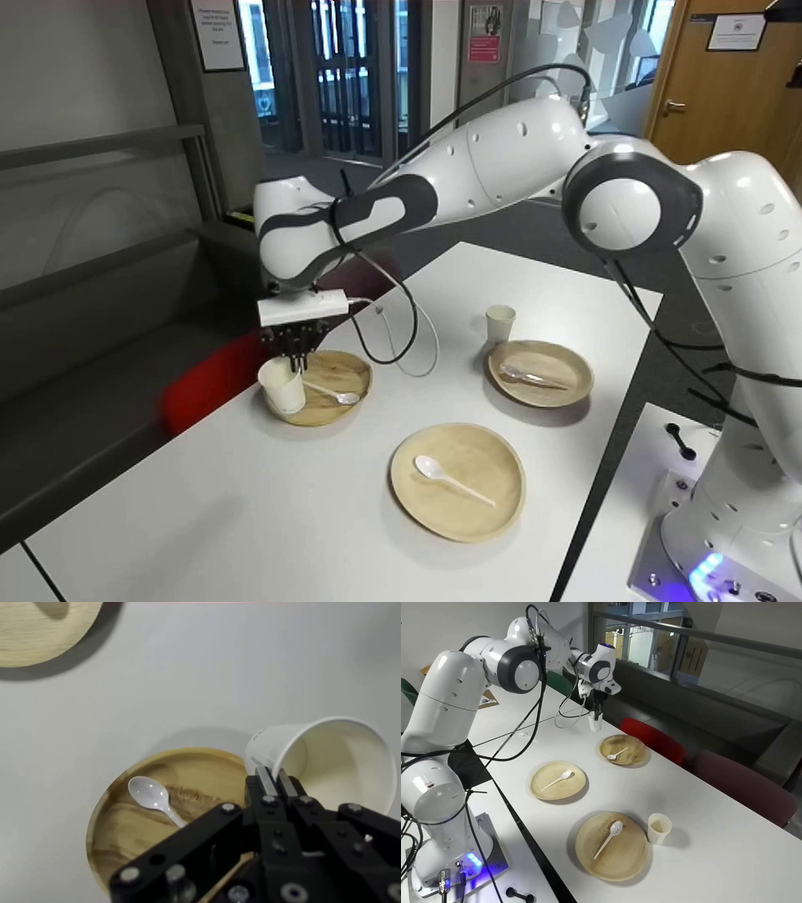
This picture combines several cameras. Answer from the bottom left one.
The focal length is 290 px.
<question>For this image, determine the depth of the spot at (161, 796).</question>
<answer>By my estimate, the spot at (161, 796) is 0.354 m from the camera.</answer>
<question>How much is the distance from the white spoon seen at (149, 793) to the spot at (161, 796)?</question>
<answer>The spot at (161, 796) lies at a distance from the white spoon seen at (149, 793) of about 0.015 m.</answer>
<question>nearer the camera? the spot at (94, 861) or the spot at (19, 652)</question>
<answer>Checking the spot at (94, 861) against the spot at (19, 652), the one with less depth is the spot at (19, 652).</answer>
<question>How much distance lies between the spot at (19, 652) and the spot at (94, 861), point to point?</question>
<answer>The vector from the spot at (19, 652) to the spot at (94, 861) has a length of 0.255 m.</answer>
